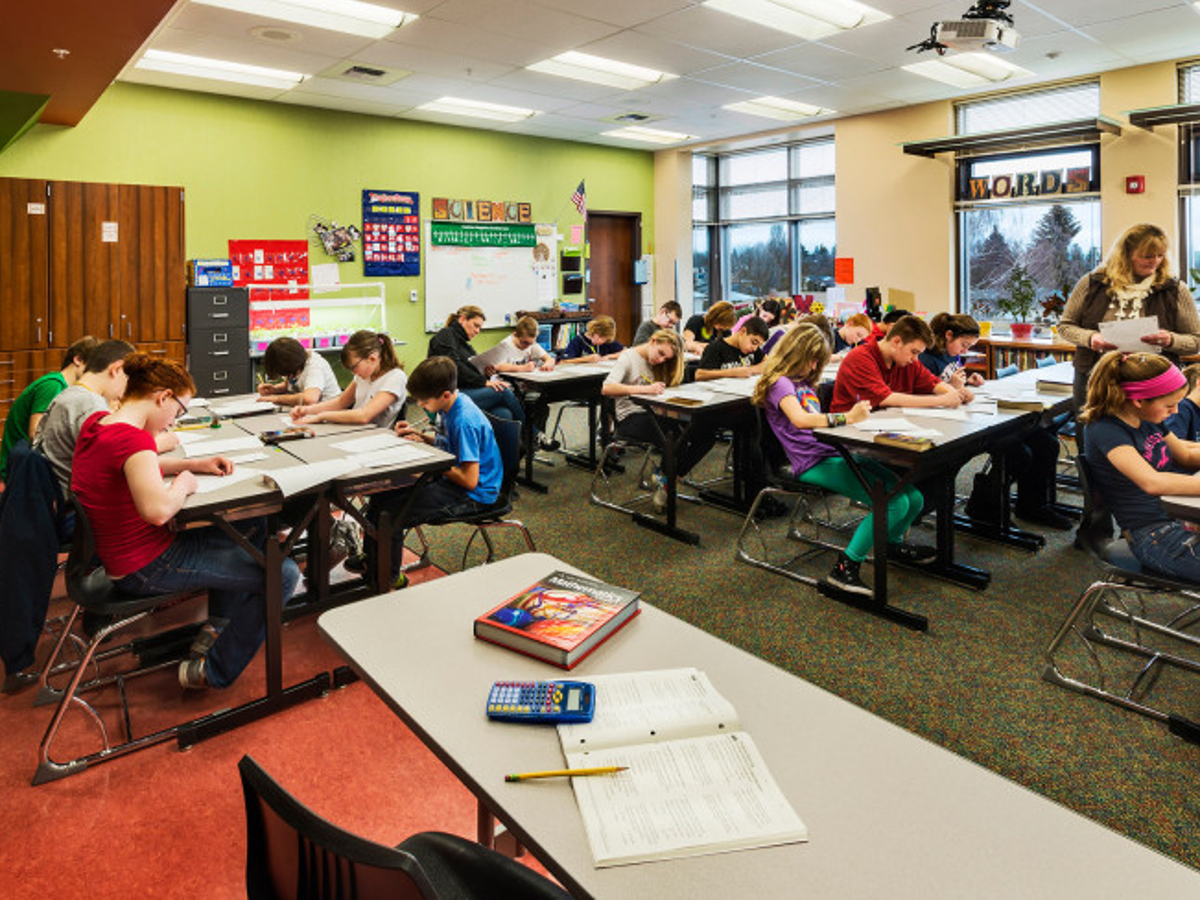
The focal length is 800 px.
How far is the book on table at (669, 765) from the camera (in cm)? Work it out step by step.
Edge pixels: (557, 728), (806, 840)
True size ≈ 35.8 cm
Apparent size = √((806 − 557)² + (840 − 728)²) = 273 px
Depth = focal length × true size ÷ apparent size = 800 × 35.8 ÷ 273 = 104.9 cm
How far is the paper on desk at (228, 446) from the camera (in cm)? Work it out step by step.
Edge pixels: (184, 454), (265, 446)
True size ≈ 32.2 cm
Apparent size = √((265 − 184)² + (454 − 446)²) = 81 px
Depth = focal length × true size ÷ apparent size = 800 × 32.2 ÷ 81 = 318.0 cm
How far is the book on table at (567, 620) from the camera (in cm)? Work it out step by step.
Edge pixels: (475, 632), (639, 598)
True size ≈ 30.5 cm
Apparent size = √((639 − 475)² + (632 − 598)²) = 167 px
Depth = focal length × true size ÷ apparent size = 800 × 30.5 ÷ 167 = 146.1 cm
